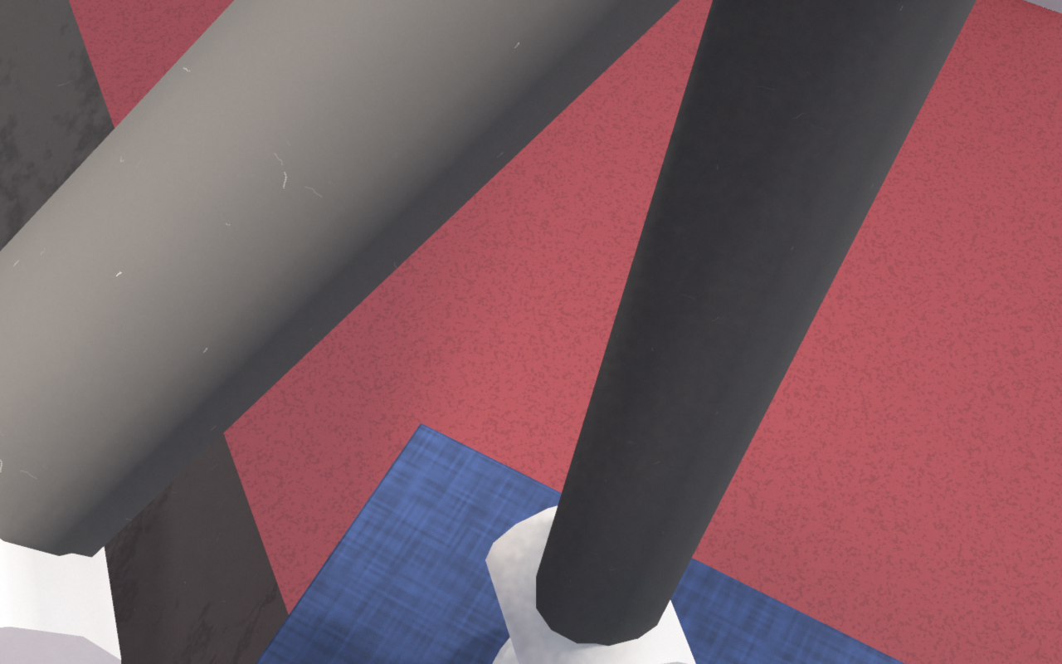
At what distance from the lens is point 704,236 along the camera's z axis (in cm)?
35.5

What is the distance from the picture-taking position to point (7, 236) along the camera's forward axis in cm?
71.5

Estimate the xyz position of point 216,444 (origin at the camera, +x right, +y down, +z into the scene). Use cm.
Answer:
(-24.9, 8.9, 105.2)

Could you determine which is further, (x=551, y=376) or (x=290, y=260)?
(x=551, y=376)

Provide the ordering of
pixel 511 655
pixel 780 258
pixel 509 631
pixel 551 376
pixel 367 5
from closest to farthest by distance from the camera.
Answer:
pixel 367 5 → pixel 780 258 → pixel 509 631 → pixel 511 655 → pixel 551 376

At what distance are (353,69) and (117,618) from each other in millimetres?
888

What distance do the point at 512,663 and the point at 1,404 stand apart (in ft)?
1.61

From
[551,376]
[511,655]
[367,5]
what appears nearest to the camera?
[367,5]

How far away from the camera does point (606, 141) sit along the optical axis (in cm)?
217.6

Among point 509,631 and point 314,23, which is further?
point 509,631

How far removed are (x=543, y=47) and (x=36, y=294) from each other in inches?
4.14

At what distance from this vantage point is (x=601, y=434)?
45.5 centimetres

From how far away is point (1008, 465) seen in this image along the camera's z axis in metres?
1.85

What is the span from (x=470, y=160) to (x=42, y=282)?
83 millimetres

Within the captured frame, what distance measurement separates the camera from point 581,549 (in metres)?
0.51

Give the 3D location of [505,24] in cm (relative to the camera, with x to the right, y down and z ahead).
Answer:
(-0.4, -5.2, 22.3)

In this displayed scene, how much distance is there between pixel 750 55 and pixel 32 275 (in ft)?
0.54

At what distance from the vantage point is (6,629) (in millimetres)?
252

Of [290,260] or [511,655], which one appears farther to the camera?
[511,655]

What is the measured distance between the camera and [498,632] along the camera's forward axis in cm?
75.2

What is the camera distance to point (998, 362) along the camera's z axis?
6.393 feet

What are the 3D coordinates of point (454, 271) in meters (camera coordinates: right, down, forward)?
(-0.117, -0.092, 2.024)

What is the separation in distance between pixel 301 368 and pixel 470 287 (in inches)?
11.09
